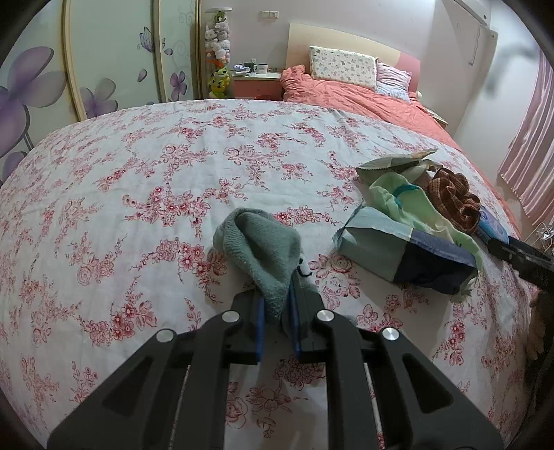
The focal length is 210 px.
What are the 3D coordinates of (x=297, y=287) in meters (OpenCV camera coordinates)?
(0.009, 0.027, 0.091)

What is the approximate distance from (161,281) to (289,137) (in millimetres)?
211

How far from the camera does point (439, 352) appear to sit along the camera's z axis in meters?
0.10

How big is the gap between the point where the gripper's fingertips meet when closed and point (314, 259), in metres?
0.03

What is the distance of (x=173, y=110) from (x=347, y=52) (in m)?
1.94

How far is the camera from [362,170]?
0.644 feet

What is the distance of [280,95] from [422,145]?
5.051 ft

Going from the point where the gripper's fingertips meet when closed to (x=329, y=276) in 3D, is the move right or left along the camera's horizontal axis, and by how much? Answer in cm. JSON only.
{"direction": "right", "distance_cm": 3.5}

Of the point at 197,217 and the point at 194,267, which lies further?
the point at 197,217

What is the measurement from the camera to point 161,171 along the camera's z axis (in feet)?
0.62

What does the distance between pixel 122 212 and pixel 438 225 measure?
0.955ft

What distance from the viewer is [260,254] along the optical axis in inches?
4.13

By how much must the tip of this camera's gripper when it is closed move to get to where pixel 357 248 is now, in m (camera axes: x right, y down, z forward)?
(0.054, -0.020, 0.005)

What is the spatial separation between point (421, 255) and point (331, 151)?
0.537 ft

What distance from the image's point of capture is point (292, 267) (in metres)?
0.10

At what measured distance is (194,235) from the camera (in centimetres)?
14.5

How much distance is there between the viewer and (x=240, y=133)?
0.24 m

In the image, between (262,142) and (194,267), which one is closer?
(194,267)

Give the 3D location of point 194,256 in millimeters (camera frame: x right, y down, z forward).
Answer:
(-55, 20, 134)

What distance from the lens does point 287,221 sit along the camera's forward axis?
0.16m

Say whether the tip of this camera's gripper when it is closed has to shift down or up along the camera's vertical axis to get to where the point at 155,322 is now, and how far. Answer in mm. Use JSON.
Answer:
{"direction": "down", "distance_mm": 22}

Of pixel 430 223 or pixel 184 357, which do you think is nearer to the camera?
pixel 184 357

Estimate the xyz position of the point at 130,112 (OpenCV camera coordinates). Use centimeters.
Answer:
(-29.0, -22.6, 30.4)

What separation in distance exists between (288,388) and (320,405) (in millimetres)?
21

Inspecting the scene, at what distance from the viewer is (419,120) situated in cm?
125.0

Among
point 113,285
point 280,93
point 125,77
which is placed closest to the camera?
point 113,285

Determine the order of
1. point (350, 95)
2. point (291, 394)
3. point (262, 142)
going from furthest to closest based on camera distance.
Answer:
point (350, 95) → point (262, 142) → point (291, 394)
